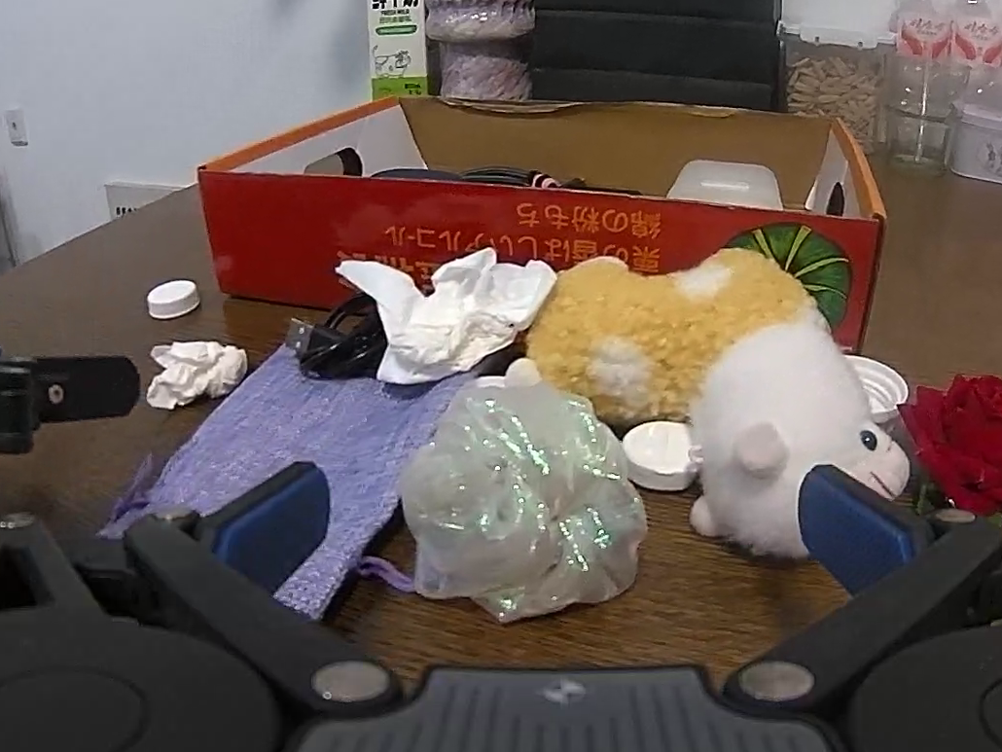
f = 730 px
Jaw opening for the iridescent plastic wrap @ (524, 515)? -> ~5.7 cm
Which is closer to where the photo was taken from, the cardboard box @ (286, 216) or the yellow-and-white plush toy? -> The yellow-and-white plush toy
